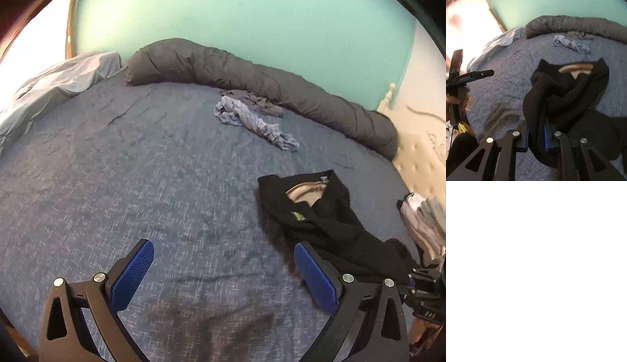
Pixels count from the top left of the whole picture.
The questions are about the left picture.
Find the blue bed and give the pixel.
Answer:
(139, 173)

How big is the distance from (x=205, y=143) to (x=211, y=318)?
15.00 inches

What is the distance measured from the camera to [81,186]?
25.3cm

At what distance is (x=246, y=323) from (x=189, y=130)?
46.4 cm

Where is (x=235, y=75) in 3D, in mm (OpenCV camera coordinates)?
(51, -545, 685)

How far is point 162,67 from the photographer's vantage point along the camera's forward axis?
611 millimetres

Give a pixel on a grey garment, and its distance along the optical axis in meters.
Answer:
(259,103), 0.688 meters

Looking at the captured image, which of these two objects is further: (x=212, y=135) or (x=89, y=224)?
(x=212, y=135)

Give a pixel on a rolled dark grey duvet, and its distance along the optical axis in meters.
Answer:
(250, 75), 0.695 meters

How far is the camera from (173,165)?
1.153ft

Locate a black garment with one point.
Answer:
(323, 220)

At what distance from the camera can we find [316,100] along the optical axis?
2.415 feet

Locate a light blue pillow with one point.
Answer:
(55, 83)

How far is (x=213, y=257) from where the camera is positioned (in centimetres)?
25.3

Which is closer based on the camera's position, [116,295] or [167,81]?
[116,295]

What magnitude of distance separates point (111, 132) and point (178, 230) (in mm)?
352

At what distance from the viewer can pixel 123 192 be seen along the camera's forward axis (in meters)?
0.276

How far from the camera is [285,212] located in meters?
0.269

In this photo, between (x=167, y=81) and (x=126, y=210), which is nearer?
(x=126, y=210)

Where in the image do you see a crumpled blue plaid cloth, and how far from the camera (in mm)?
(250,120), 498 mm

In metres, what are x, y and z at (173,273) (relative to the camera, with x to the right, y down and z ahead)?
(-0.075, 0.123, 0.220)

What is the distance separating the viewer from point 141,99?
0.542 meters

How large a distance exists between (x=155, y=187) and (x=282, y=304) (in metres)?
0.305
